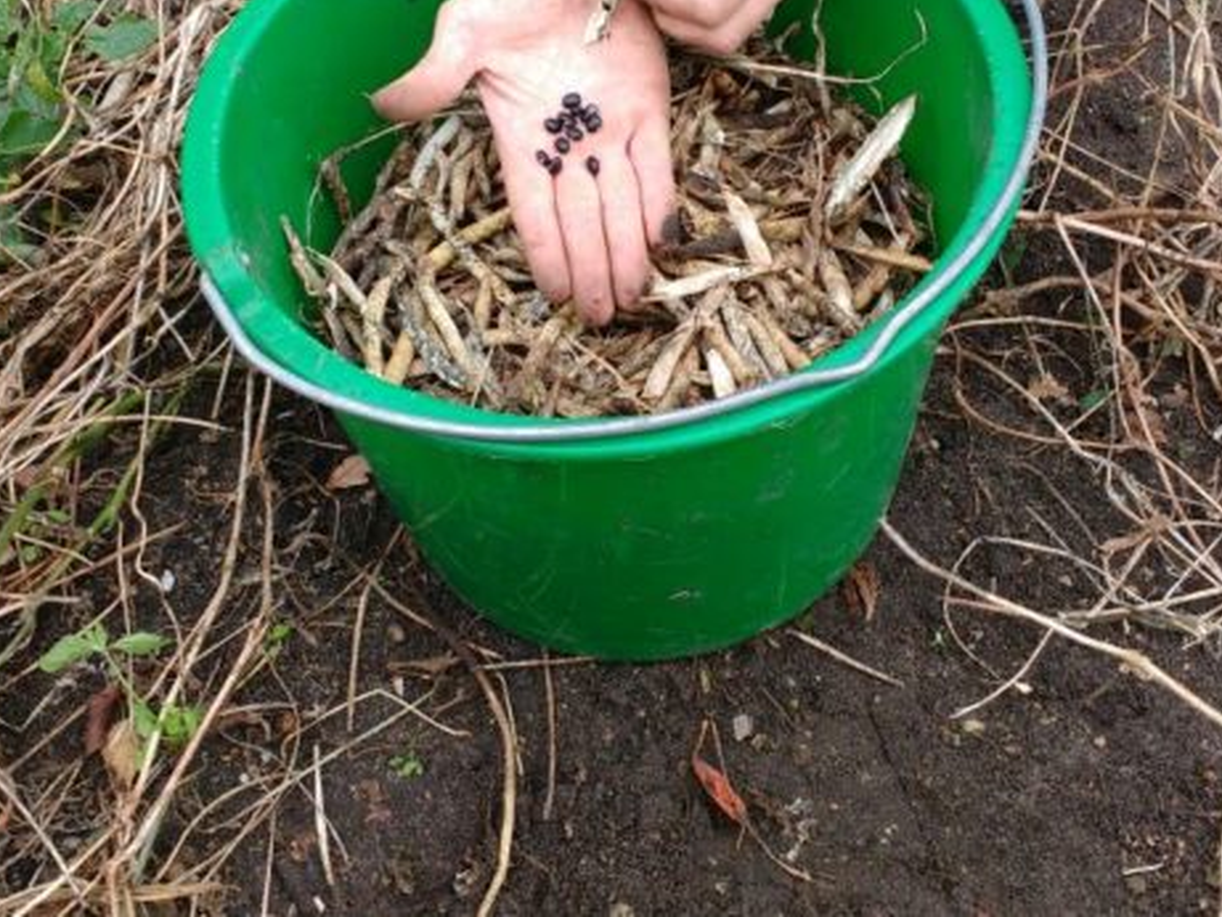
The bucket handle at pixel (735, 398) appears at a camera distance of 63.8cm.
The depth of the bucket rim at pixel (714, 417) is 65.1cm.
